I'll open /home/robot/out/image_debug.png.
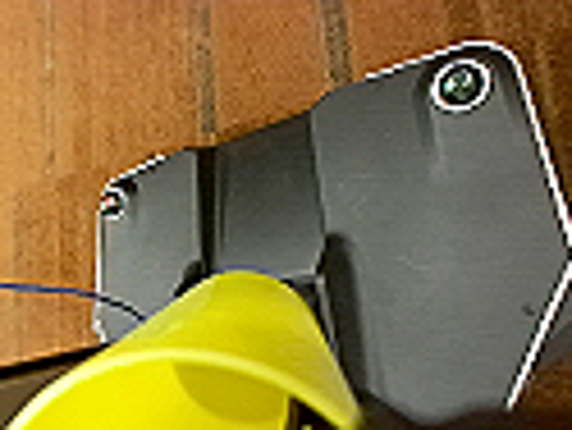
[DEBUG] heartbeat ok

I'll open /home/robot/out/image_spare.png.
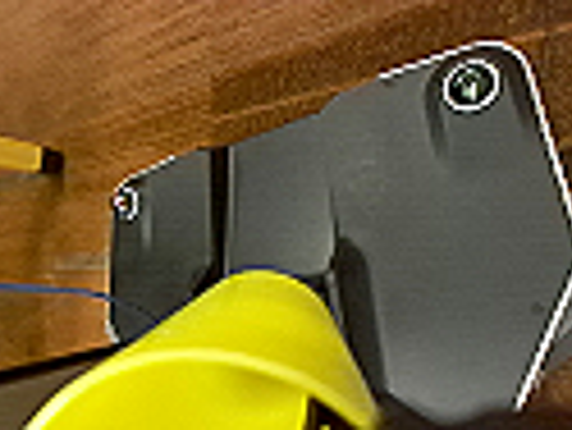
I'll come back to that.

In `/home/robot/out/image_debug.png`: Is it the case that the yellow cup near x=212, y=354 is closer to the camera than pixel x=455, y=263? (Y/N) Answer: Y
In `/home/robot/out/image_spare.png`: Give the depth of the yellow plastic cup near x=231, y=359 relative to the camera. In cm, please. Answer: 9.8 cm
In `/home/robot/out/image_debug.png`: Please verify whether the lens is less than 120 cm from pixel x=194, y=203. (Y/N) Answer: Y
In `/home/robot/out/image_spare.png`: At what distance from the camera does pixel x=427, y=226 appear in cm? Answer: 44.8 cm
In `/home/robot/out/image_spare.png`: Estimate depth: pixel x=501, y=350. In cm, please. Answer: 39.3 cm
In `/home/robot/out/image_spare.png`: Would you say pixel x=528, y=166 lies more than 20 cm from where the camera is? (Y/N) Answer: Y
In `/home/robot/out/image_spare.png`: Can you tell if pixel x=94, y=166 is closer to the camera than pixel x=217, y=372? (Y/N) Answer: N
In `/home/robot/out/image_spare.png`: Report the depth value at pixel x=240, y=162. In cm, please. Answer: 64.0 cm
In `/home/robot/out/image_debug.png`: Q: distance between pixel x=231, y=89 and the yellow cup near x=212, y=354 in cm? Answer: 89.1 cm
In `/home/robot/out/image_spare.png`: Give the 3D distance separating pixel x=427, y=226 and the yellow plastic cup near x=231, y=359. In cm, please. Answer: 38.8 cm
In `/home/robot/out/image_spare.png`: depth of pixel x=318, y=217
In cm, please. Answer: 54.1 cm
